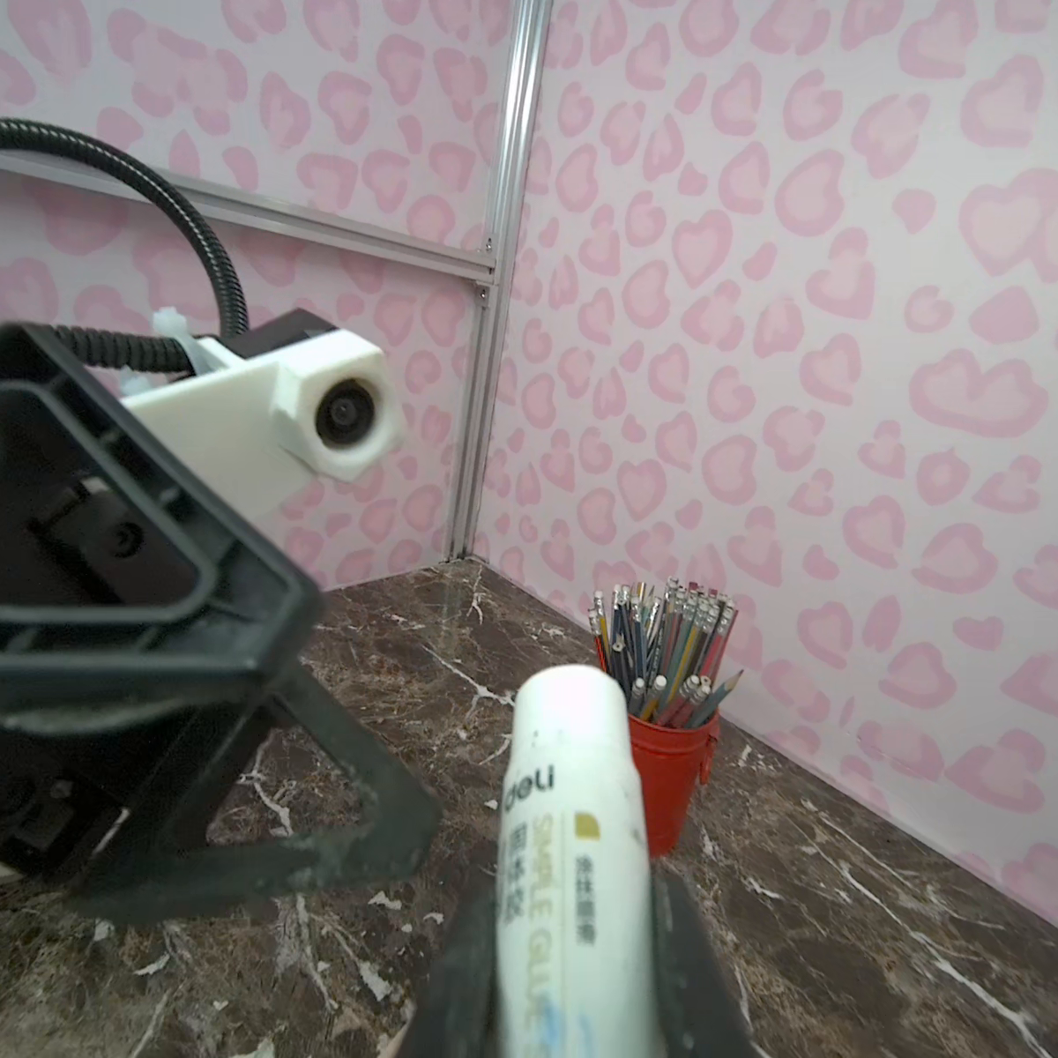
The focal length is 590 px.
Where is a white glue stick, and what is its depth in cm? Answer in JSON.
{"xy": [574, 923], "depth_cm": 8.0}
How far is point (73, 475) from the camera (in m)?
0.10
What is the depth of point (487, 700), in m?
0.60
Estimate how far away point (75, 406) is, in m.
0.10
